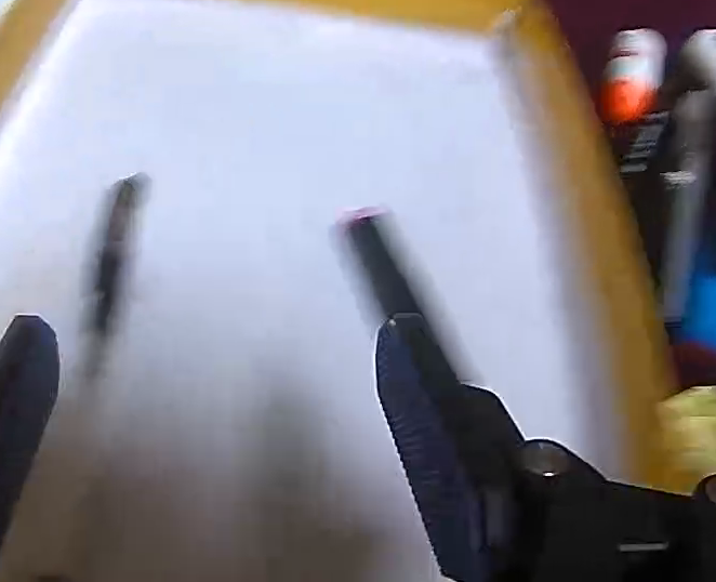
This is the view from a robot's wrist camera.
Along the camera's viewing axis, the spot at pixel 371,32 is 31.1cm out.
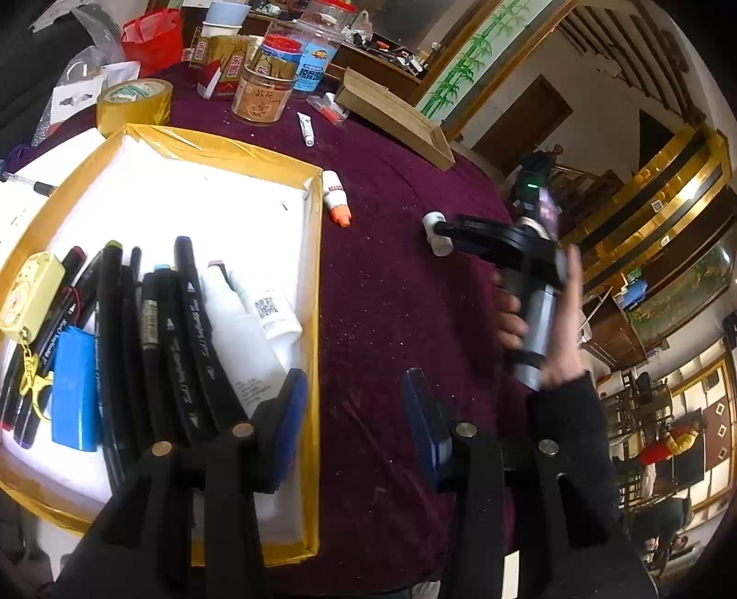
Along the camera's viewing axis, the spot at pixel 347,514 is 16.1cm out.
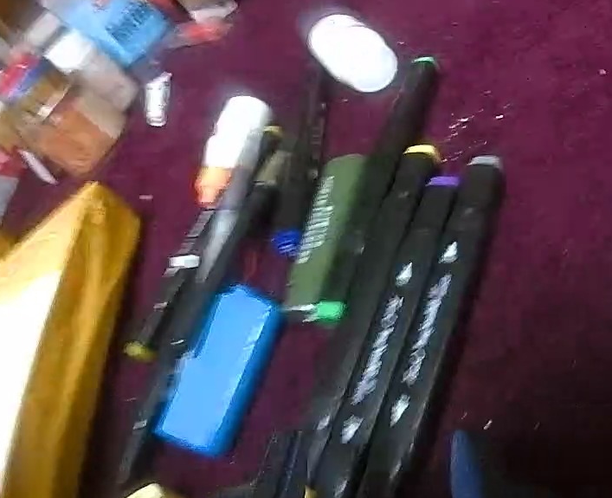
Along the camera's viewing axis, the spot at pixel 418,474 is 15.0cm out.
